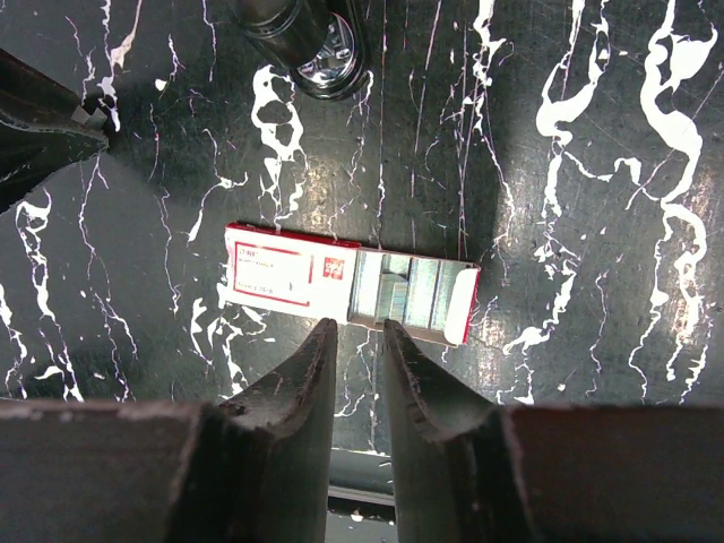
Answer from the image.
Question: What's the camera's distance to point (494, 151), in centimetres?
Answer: It's roughly 19.4 cm from the lens.

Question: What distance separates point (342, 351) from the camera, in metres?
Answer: Approximately 0.236 m.

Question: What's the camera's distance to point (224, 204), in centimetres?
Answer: Its depth is about 22.8 cm.

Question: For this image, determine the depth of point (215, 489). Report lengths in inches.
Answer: About 1.8 in from the camera.

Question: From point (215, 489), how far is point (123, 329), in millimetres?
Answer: ~253 mm

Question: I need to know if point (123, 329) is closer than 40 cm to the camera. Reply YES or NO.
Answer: YES

